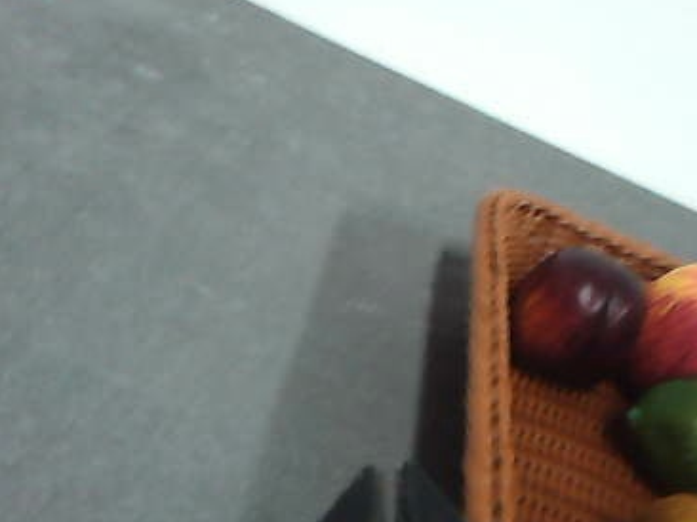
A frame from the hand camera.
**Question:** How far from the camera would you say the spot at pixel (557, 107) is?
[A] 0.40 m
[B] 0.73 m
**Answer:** [B]

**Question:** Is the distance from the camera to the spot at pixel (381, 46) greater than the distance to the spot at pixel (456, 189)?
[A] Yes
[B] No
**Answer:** [A]

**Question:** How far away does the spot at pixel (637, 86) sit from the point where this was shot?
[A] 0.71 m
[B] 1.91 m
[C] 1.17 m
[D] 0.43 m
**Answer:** [A]

